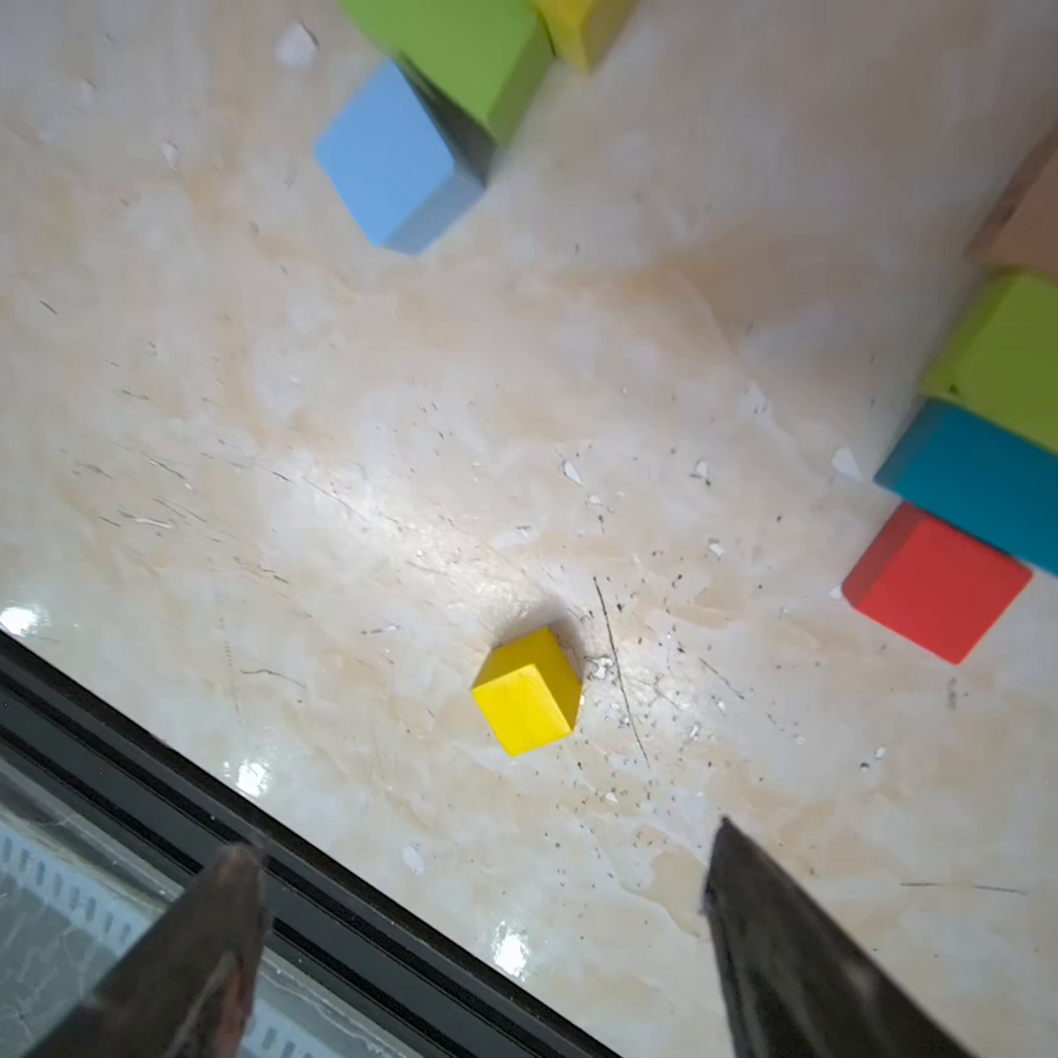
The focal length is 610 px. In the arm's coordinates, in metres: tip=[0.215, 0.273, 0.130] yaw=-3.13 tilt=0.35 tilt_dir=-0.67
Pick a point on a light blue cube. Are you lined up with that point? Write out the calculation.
Light blue cube: pixel (405, 176)
Spot straight below the gripper: (585, 596)
Error right in the image ≈ -0.049 m
Error up in the image ≈ 0.116 m
Image right, in the arm's axes = (cos(yaw), sin(yaw)) = (cos(-3.13), sin(-3.13)) = (-1.000, -0.012)
Image up, in the arm's axes = (-sin(yaw), cos(yaw)) = (0.012, -1.000)
Move = error right * image right + error up * image up = -0.049 * (-1.000, -0.012) + 0.116 * (0.012, -1.000) = (0.050, -0.115) m
New position = tip + move = (0.215, 0.273) + (0.050, -0.115) = (0.265, 0.158) m
Length of the move = sqrt(0.050^2 + (-0.115)^2) = 0.125 m
Lined up (within 0.02 m)? 0.125 >= 0.02, so no
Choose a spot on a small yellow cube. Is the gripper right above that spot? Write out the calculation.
Small yellow cube: pixel (526, 689)
Spot straight below the gripper: (585, 596)
Error right in the image ≈ -0.014 m
Error up in the image ≈ -0.022 m
Image right, in the arm's axes = (cos(yaw), sin(yaw)) = (cos(-3.13), sin(-3.13)) = (-1.000, -0.012)
Image up, in the arm's axes = (-sin(yaw), cos(yaw)) = (0.012, -1.000)
Move = error right * image right + error up * image up = -0.014 * (-1.000, -0.012) + (-0.022) * (0.012, -1.000) = (0.014, 0.022) m
New position = tip + move = (0.215, 0.273) + (0.014, 0.022) = (0.229, 0.295) m
Length of the move = sqrt(0.014^2 + 0.022^2) = 0.026 m
Lined up (within 0.02 m)? 0.026 >= 0.02, so no
